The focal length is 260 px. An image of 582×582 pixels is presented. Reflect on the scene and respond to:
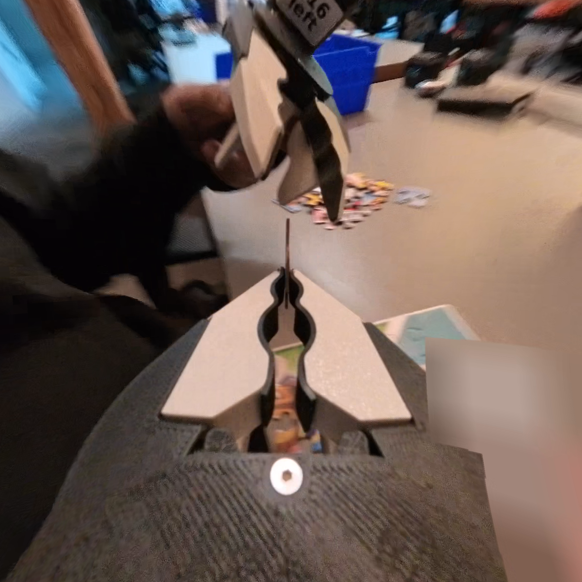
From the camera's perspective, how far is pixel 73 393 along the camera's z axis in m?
0.171

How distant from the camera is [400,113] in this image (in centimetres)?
54.1

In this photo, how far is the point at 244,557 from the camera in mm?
40

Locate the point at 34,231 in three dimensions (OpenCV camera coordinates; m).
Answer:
(-0.247, -0.058, 0.252)

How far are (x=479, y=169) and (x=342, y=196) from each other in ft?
1.137

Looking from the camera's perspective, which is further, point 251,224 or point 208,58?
point 208,58

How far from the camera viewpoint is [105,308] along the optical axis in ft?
0.776

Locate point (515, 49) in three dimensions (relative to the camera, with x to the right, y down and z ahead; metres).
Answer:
(2.805, -3.014, 3.366)

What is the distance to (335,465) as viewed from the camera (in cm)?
5.1

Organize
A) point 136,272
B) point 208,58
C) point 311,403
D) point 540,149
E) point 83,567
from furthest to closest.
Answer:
point 208,58
point 540,149
point 136,272
point 311,403
point 83,567

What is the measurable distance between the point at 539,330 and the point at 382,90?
2.199 ft

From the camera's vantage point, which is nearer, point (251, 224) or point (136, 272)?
point (251, 224)

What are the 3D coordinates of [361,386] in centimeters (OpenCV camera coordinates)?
(1.9, 2.6, 7.1)

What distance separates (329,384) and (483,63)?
78.1 centimetres

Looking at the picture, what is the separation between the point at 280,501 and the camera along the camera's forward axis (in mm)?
46

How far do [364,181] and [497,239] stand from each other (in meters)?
0.175

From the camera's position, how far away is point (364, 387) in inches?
2.80

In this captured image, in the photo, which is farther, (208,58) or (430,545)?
(208,58)

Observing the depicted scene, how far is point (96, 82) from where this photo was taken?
1.364 meters

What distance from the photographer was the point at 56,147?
2.700 meters

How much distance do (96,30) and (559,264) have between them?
9.878ft

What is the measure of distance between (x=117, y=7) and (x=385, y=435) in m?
4.671

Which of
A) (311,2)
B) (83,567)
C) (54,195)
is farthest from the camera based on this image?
(54,195)
